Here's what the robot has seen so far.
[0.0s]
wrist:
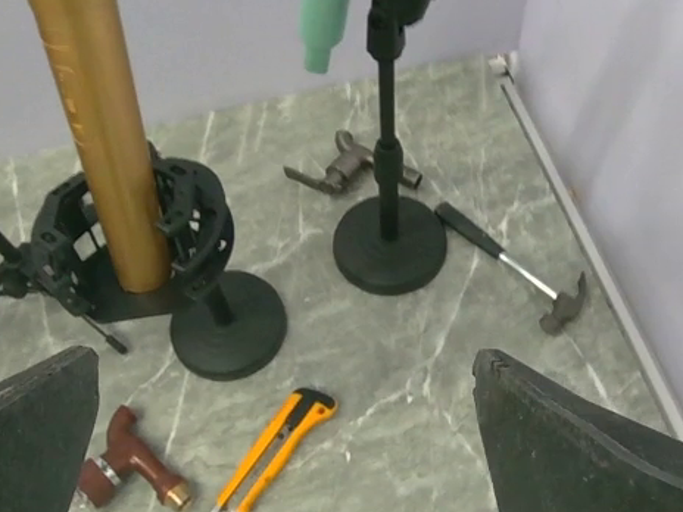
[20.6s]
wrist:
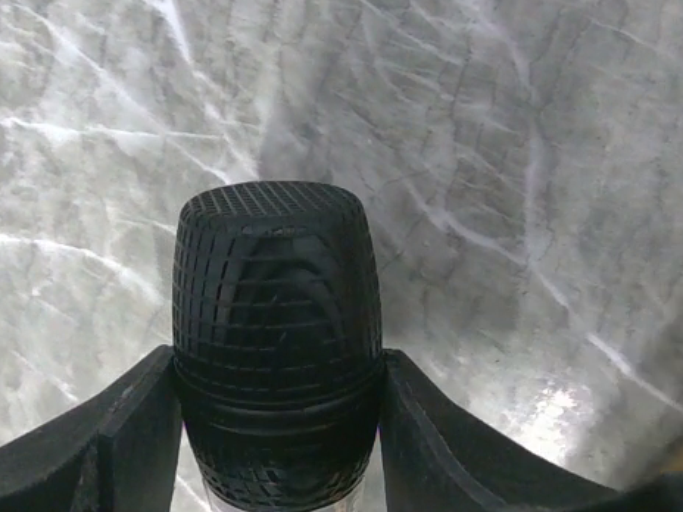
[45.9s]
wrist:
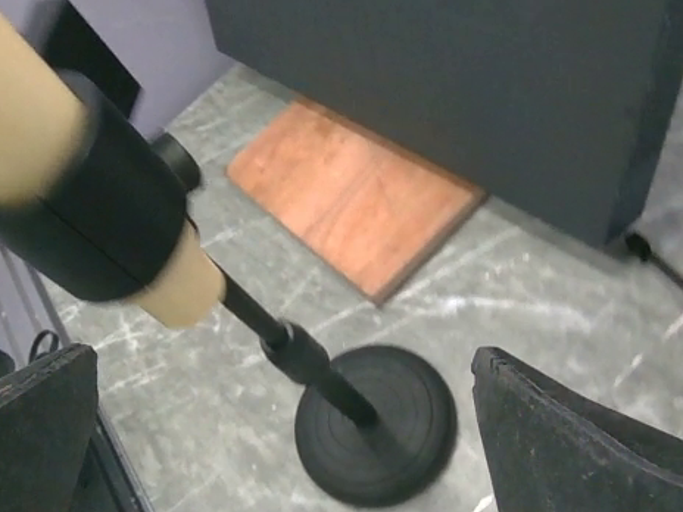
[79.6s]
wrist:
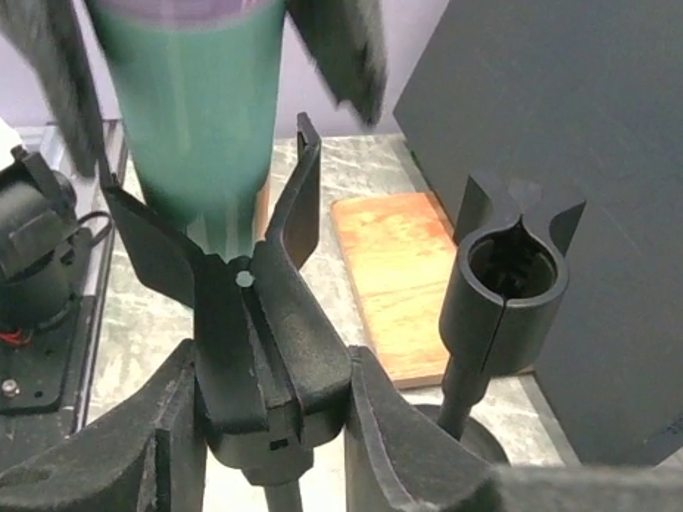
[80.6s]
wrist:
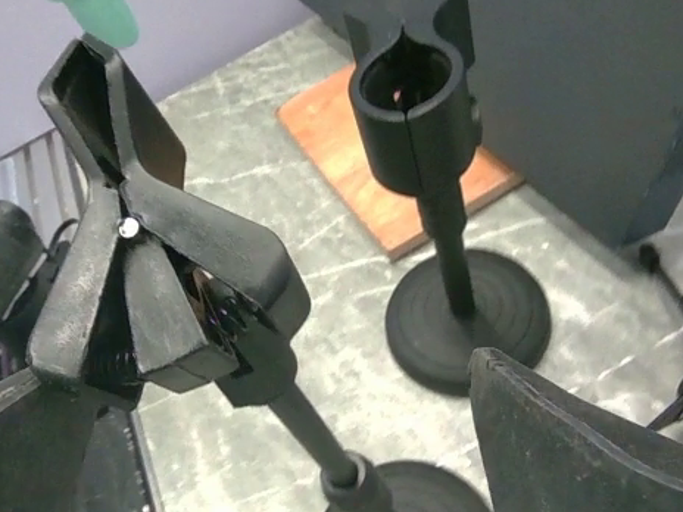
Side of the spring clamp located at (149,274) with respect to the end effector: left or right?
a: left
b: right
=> a
